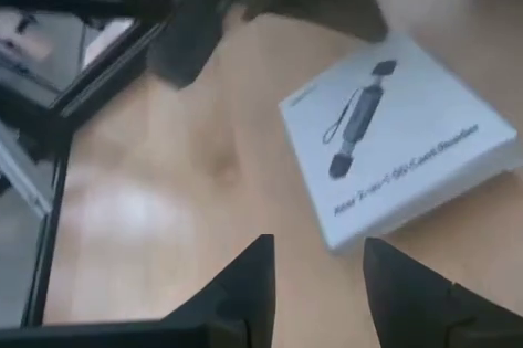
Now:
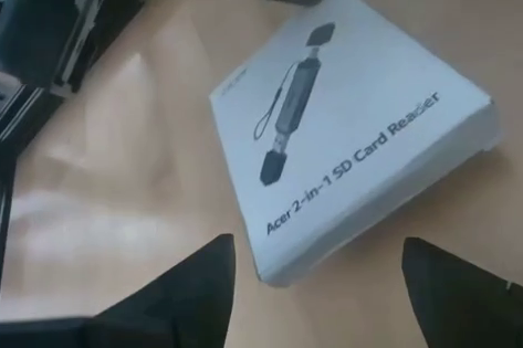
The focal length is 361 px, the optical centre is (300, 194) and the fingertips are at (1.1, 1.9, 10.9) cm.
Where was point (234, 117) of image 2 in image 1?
[304, 124]
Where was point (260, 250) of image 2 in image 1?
[327, 226]
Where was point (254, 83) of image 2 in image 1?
[322, 99]
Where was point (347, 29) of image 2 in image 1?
[407, 67]
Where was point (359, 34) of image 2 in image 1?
[417, 73]
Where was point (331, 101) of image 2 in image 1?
[393, 119]
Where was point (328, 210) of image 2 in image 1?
[389, 200]
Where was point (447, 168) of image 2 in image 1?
[478, 180]
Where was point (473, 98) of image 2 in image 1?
[503, 132]
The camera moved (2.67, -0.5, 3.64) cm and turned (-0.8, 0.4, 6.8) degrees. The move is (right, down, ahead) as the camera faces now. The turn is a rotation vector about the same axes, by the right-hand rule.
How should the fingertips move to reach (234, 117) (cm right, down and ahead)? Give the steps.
In image 1: (304, 124)
Lens distortion: small
Corrected for the turn = (304, 124) rotated by (0.8, -0.4, -6.8) degrees = (293, 119)
Disparity in x = 293 − 234 = 59 px
Pixels from centre = 293 − 300 = -7 px
Depth = (focal length × move right − pixels from centre × move ahead) ÷ disparity = (361 × 2.67 − (-7) × 3.64) ÷ 59 = (963.87 − (-25.48)) ÷ 59 = 989.35 ÷ 59 = 16.8 cm
Right of the camera = (x − centre x) × depth ÷ focal length = (234 − 300) × 16.8 ÷ 361 = -3.1 cm
Down from the camera = (y − centre y) × depth ÷ focal length = (117 − 194) × 16.8 ÷ 361 = -3.6 cm
From the fingertips = (right, down, depth) − fingertips = (-3.1, -3.6, 16.8) − (1.1, 1.9, 10.9) = (-4.2, -5.5, 5.9) cm
Would closing now pinch that exact spot? no
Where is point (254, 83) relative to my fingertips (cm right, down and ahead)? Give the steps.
In image 1: (322, 99)
Lens distortion: small
Corrected for the turn = (322, 99) rotated by (0.8, -0.4, -6.8) degrees = (308, 92)
Disparity in x = 308 − 254 = 54 px
Pixels from centre = 308 − 300 = 8 px
Depth = (focal length × move right − pixels from centre × move ahead) ÷ disparity = (361 × 2.67 − 8 × 3.64) ÷ 54 = (963.87 − 29.12) ÷ 54 = 934.75 ÷ 54 = 17.3 cm
Right of the camera = (x − centre x) × depth ÷ focal length = (254 − 300) × 17.3 ÷ 361 = -2.2 cm
Down from the camera = (y − centre y) × depth ÷ focal length = (83 − 194) × 17.3 ÷ 361 = -5.3 cm
From the fingertips = (right, down, depth) − fingertips = (-2.2, -5.3, 17.3) − (1.1, 1.9, 10.9) = (-3.3, -7.2, 6.4) cm
Would closing now pinch that exact spot? no
